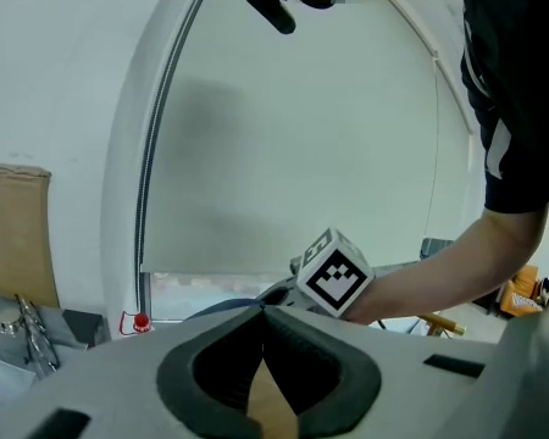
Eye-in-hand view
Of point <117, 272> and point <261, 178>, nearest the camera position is point <117, 272>.
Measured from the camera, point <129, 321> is 0.312 m away.
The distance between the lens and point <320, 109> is 0.590 m.
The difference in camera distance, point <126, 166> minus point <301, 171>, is -0.309 m.
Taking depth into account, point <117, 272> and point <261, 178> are 0.435 m apart.
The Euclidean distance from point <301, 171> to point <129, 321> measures 0.634 m.
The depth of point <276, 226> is 0.587 m.
